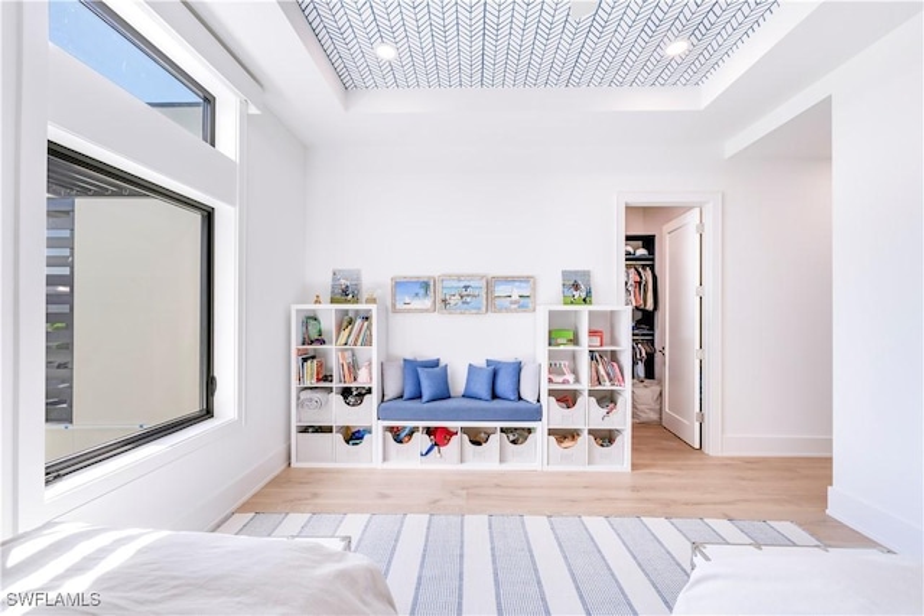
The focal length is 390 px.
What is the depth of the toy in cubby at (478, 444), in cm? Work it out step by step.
Edge pixels: (460, 445), (500, 445)
True span ≈ 30.8 cm
Apparent span = 500 - 460 = 40 px
Depth = focal length · true span / apparent span = 390 · 30.8 / 40 = 300.3 cm
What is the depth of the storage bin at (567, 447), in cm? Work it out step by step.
Edge pixels: (546, 450), (588, 450)
True span ≈ 32.0 cm
Apparent span = 588 - 546 = 42 px
Depth = focal length · true span / apparent span = 390 · 32.0 / 42 = 297.1 cm
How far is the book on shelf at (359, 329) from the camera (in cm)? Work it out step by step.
Edge pixels: (359, 316), (359, 346)
True span ≈ 24.2 cm
Apparent span = 346 - 316 = 30 px
Depth = focal length · true span / apparent span = 390 · 24.2 / 30 = 314.6 cm
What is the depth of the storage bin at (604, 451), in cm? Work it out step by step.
Edge pixels: (606, 430), (606, 467)
True span ≈ 28.4 cm
Apparent span = 467 - 430 = 37 px
Depth = focal length · true span / apparent span = 390 · 28.4 / 37 = 299.4 cm
